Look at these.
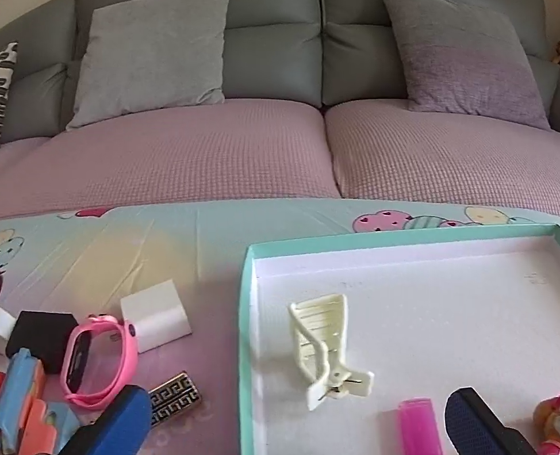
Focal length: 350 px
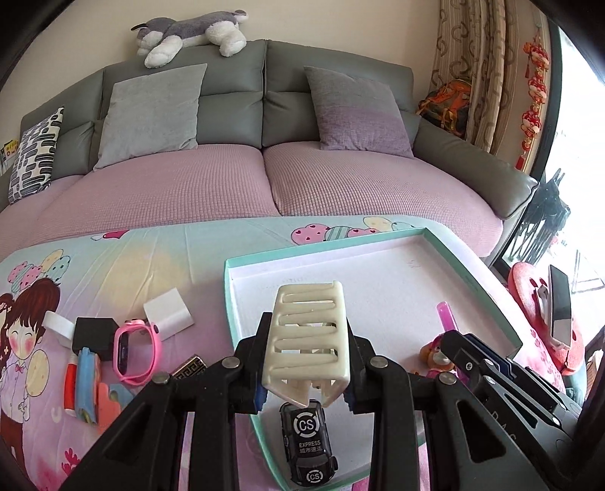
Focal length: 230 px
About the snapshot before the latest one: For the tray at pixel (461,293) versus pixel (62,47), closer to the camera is the tray at pixel (461,293).
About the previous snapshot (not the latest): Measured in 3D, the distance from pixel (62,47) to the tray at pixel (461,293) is 127.8 centimetres.
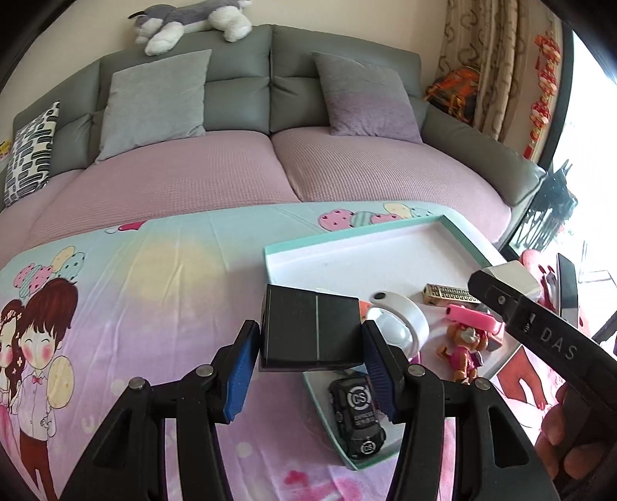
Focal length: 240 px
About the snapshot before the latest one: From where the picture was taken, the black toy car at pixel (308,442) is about 12.0 centimetres away.
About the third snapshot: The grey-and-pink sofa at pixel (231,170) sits 45.8 centimetres from the camera.
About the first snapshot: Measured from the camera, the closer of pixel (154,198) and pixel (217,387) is pixel (217,387).
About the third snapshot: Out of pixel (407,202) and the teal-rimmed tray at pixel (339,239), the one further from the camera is pixel (407,202).
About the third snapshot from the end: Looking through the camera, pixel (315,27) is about 88.0 centimetres away.
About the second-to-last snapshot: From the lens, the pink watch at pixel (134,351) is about 17.3 centimetres away.
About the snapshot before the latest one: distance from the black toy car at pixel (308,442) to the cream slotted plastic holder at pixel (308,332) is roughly 9.9 centimetres
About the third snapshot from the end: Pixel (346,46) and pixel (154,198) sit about 68.8 centimetres from each other.
